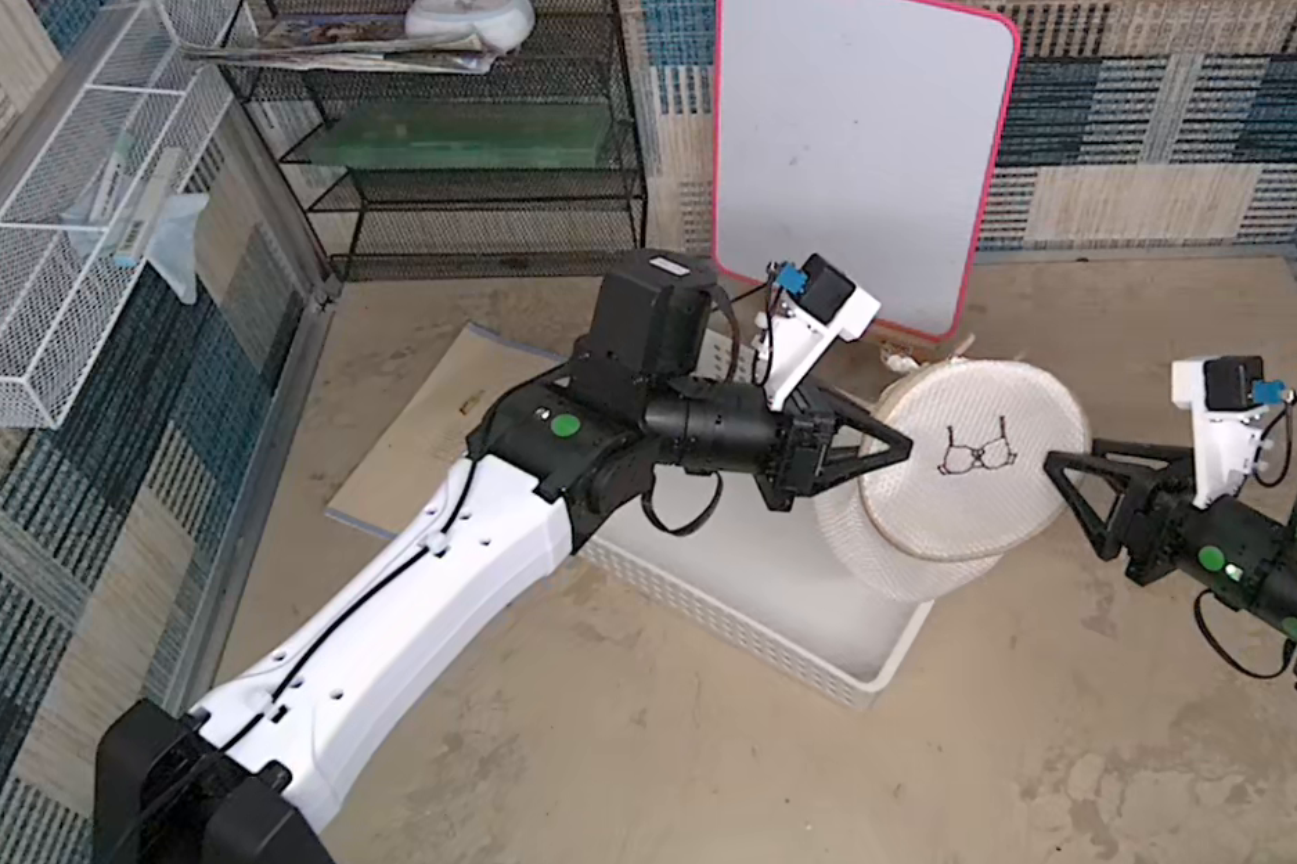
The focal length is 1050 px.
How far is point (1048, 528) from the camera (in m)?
0.739
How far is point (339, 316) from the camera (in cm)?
119.5
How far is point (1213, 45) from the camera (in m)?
1.064
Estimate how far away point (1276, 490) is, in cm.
103.7
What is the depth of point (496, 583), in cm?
50.4
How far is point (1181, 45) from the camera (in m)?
1.064
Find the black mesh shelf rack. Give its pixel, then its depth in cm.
(432, 133), 101.4 cm
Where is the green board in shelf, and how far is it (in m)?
(357, 136), 1.005 m
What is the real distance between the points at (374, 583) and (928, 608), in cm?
50.6
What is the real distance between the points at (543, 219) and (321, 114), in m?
0.256
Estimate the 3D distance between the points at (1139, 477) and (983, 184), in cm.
39.3
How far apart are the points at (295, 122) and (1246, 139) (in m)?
1.021
